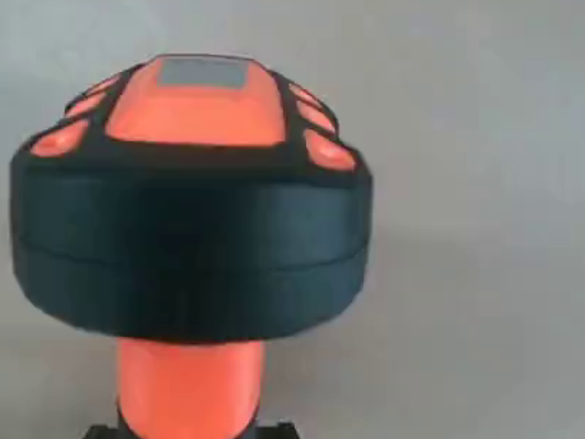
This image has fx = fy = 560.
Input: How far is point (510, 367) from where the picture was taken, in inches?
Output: approx. 12.3 in
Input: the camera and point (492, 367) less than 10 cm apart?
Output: nope
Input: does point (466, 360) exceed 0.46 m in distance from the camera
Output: nope
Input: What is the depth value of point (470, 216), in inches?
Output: approx. 11.5 in
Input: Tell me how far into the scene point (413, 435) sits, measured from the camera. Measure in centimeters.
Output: approx. 30.5 cm
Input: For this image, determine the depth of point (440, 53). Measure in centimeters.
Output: approx. 27.5 cm
